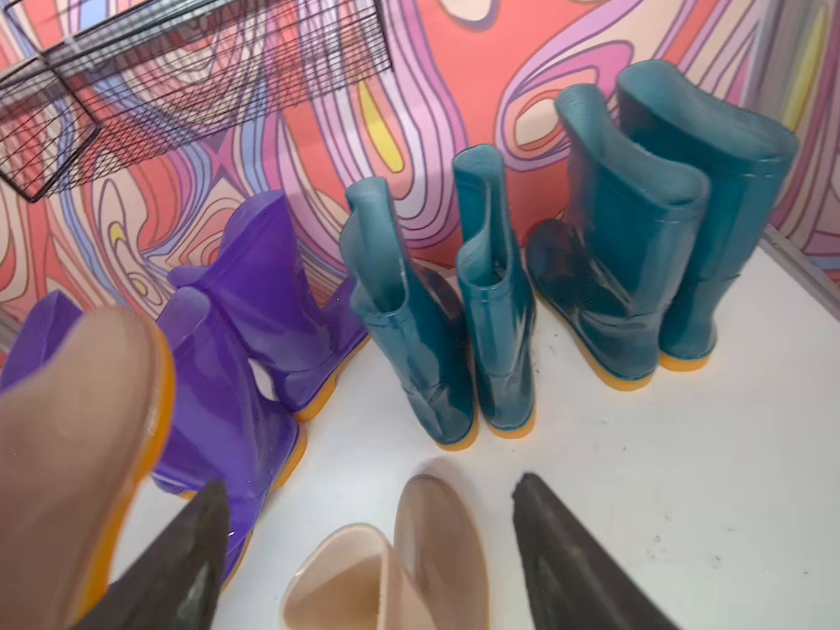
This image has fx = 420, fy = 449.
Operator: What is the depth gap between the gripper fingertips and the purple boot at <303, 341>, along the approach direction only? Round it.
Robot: 35 centimeters
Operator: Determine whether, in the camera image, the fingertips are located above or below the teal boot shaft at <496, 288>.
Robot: Below
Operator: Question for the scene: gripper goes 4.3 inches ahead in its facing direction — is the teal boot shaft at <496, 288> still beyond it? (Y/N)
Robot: Y
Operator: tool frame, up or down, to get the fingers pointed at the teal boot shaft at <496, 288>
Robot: Down
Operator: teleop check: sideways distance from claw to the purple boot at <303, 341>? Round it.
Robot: Left: 9 centimeters
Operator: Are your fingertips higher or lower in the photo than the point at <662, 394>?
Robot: Lower
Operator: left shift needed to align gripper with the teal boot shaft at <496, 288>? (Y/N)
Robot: N
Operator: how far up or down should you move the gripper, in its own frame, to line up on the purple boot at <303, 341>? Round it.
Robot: Down: 22 centimeters
